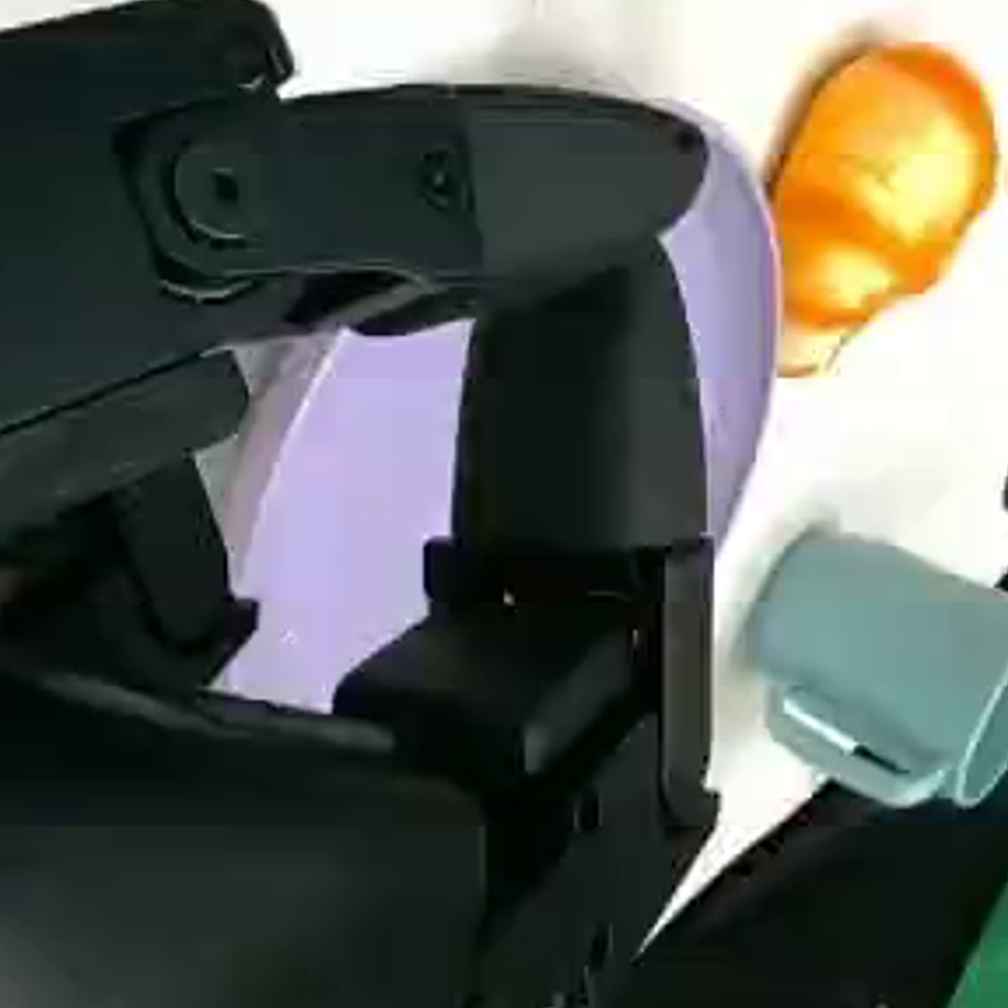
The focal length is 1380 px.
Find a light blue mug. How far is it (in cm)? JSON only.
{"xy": [911, 673], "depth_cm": 48.2}
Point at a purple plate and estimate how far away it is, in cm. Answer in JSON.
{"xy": [337, 498], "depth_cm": 30.7}
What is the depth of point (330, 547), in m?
0.310
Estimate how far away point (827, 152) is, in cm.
39.2
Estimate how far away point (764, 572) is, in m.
0.514
